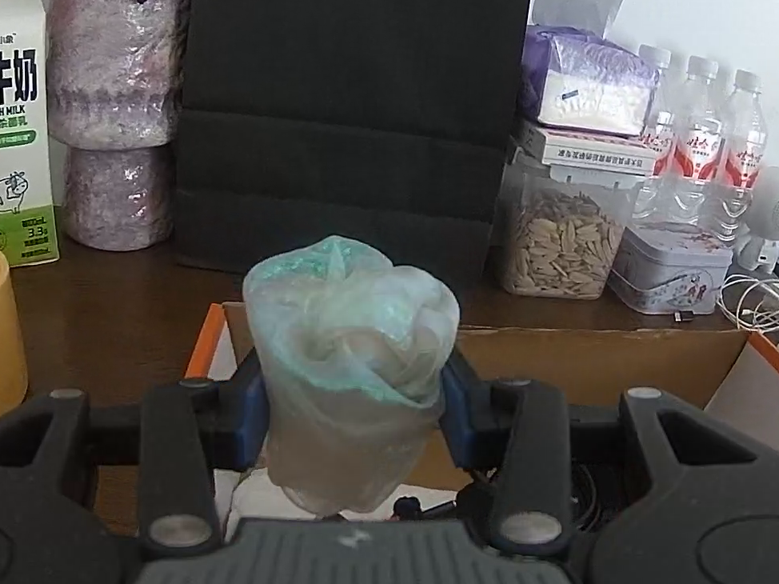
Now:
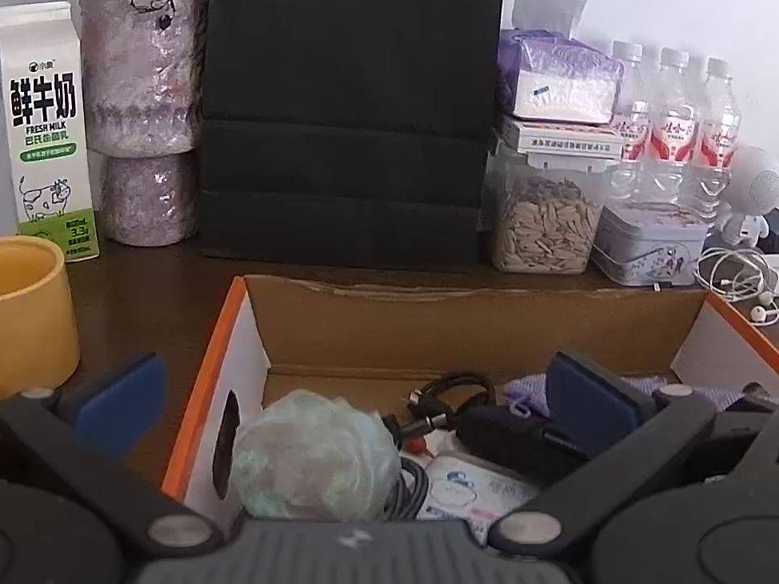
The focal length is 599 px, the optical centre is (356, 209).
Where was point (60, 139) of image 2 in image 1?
[18, 125]
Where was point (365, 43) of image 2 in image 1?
[373, 30]
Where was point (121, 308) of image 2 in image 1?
[79, 325]
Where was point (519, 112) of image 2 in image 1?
[544, 118]
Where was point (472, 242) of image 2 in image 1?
[480, 260]
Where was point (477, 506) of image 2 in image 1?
out of view
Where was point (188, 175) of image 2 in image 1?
[162, 172]
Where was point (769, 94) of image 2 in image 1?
out of view
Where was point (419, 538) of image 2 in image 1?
on the gripper
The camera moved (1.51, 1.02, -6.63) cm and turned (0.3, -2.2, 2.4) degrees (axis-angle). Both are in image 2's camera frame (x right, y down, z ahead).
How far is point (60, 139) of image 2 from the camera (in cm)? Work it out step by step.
Same point in image 1: (18, 125)
Lens distortion: too large to triangulate
Estimated depth ≈ 47.0 cm
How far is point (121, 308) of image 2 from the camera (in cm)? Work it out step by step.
Same point in image 1: (79, 325)
Lens distortion: too large to triangulate
Estimated depth ≈ 44.6 cm
